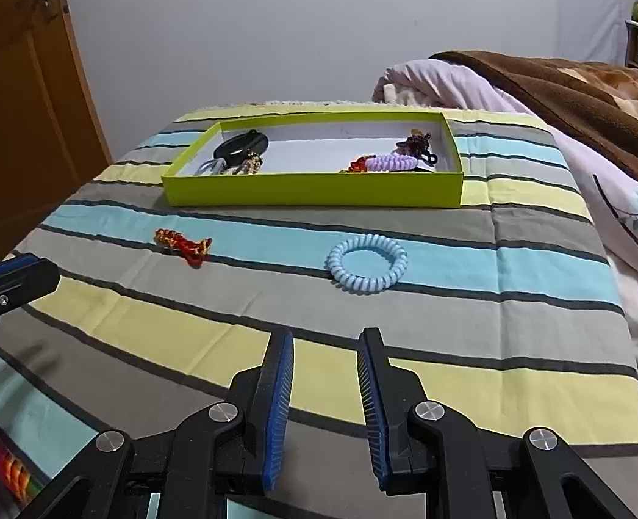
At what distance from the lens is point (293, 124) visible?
0.431 meters

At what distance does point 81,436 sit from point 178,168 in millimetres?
278

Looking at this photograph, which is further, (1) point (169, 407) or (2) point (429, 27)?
(2) point (429, 27)

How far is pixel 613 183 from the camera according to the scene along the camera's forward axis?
36.7 centimetres

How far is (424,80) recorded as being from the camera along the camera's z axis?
67.5 cm

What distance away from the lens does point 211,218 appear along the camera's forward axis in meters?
0.329

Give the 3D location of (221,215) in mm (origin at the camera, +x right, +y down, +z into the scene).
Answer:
(-89, -40, 331)

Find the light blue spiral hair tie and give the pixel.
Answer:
[367,261]

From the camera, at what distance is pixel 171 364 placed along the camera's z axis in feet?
0.695

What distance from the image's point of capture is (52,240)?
0.340 m

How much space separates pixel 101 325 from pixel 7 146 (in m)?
1.205

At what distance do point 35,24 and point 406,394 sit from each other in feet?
4.101

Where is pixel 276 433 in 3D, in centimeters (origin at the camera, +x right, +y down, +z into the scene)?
(-1.0, 4.1, 8.1)

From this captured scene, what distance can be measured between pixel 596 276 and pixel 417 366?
0.156 meters

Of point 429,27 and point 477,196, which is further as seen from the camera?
point 429,27

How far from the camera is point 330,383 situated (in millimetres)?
195

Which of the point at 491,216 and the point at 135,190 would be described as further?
the point at 135,190

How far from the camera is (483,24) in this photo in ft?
4.173
